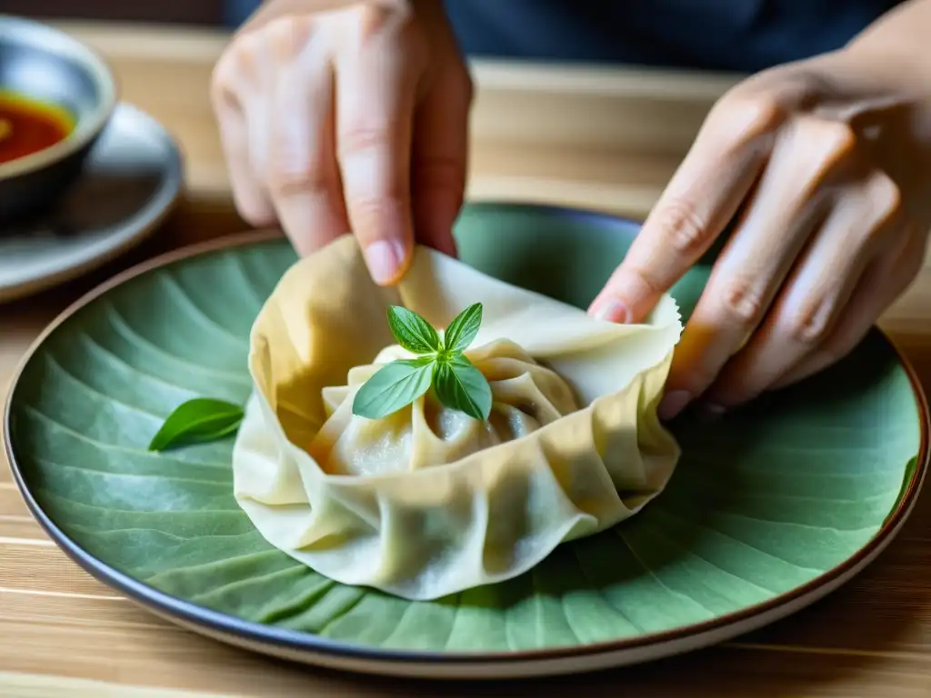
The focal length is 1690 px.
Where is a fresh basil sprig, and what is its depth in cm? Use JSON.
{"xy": [428, 369], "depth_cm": 49.9}
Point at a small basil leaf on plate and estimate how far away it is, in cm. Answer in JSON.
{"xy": [197, 423], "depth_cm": 53.4}
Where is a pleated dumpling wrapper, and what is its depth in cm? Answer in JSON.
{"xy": [437, 455], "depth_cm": 50.4}
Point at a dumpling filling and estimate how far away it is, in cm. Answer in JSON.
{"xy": [435, 420], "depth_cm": 51.6}
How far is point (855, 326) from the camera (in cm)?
54.3
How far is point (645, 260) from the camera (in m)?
0.528
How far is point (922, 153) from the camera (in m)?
0.551
